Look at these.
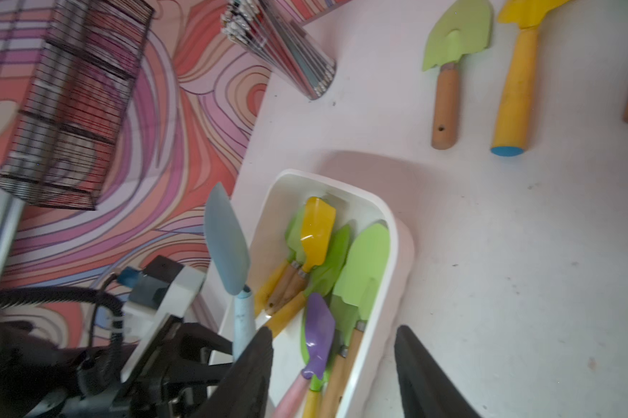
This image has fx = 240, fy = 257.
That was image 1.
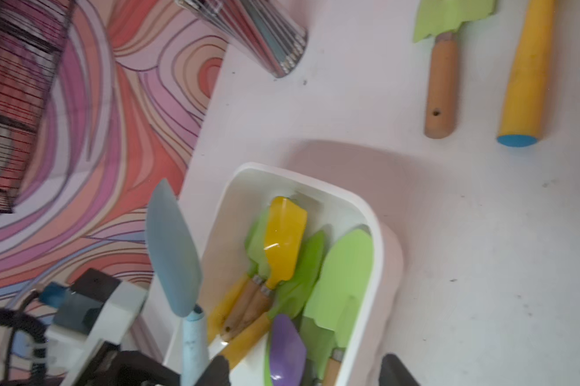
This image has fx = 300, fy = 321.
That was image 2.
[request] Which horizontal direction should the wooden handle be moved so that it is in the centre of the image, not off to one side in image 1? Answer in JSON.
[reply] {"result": "left"}
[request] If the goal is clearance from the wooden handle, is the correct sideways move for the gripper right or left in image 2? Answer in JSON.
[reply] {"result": "left"}
